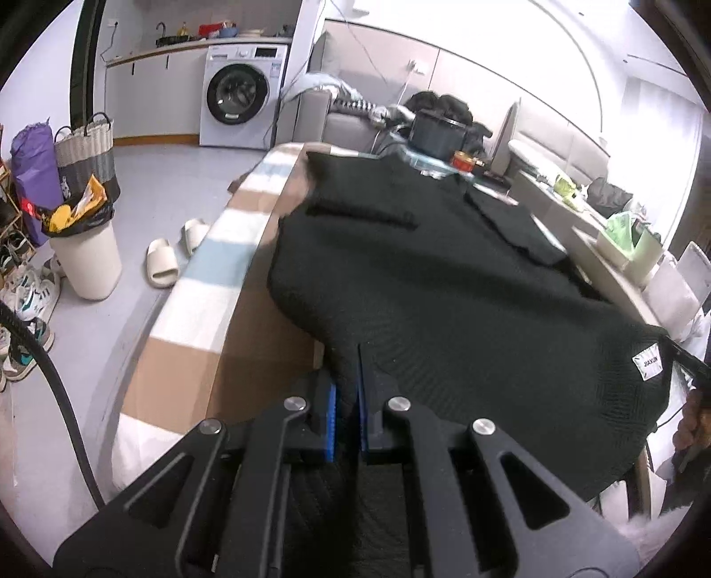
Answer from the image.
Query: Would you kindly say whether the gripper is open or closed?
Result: The gripper looks closed or nearly closed, with its two fingers close together at the dark fabric.
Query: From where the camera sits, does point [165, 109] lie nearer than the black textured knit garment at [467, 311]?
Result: No.
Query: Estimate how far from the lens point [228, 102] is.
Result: 2.09 m.
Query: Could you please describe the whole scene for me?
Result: A large black garment is spread over a table with a checked brown, white and pale blue cover, and the gripper is at its near edge while another gripper or tool reaches its right side. Behind the table is a light-coloured sofa with assorted items on and around it, and a white washing machine stands beside cabinets at the back left. Slippers, shoes, bags and a white bin are on the grey floor to the left.
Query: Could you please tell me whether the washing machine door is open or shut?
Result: It is shut.
